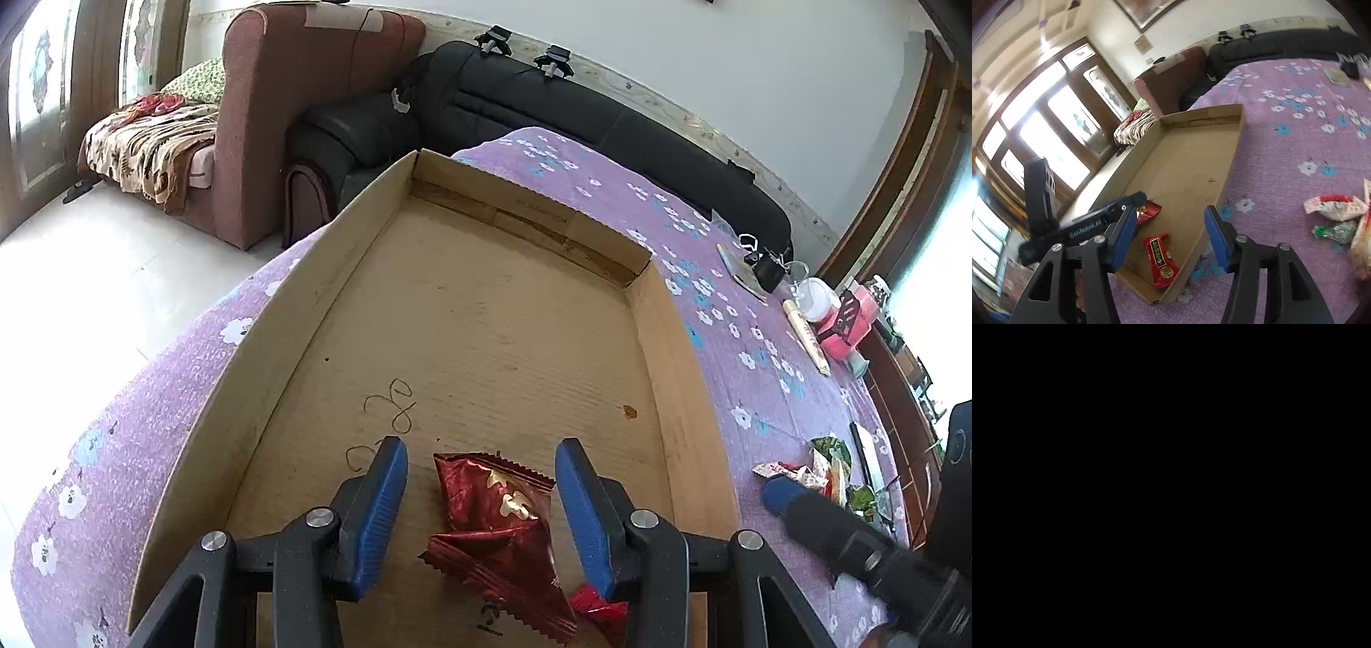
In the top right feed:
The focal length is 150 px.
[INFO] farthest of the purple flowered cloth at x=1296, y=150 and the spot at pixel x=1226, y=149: the spot at pixel x=1226, y=149
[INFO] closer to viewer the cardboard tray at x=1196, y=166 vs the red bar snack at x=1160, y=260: the red bar snack
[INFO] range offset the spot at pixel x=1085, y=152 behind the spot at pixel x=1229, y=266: 2.53 meters
